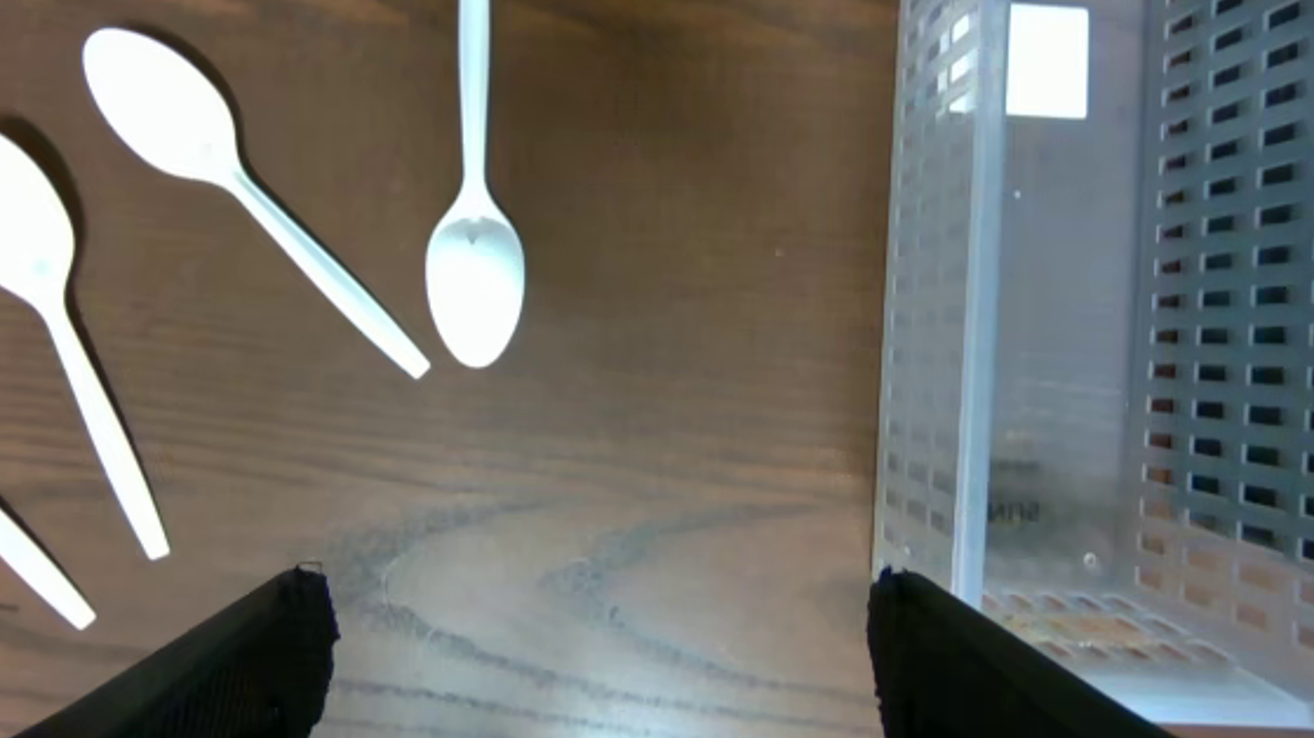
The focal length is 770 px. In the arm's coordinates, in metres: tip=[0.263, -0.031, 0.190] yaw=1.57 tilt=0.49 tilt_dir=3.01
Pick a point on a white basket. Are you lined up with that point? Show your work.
White basket: pixel (1247, 247)
Spot straight below the gripper: (553, 445)
Offset right in the picture ≈ 0.237 m
Offset up in the picture ≈ 0.072 m
Picture right, in the arm's axes = (cos(yaw), sin(yaw)) = (cos(1.57), sin(1.57)) = (0.001, 1.000)
Picture up, in the arm's axes = (-sin(yaw), cos(yaw)) = (-1.000, 0.001)
Move = offset right × picture right + offset up × picture up = 0.237 × (0.001, 1.000) + 0.072 × (-1.000, 0.001) = (-0.072, 0.237) m
Target = tip + move = (0.263, -0.031) + (-0.072, 0.237) = (0.191, 0.206) m
Distance to move = √((-0.072)² + 0.237²) = 0.248 m
Lined up (within 0.02 m)? 0.248 ≥ 0.02, so no
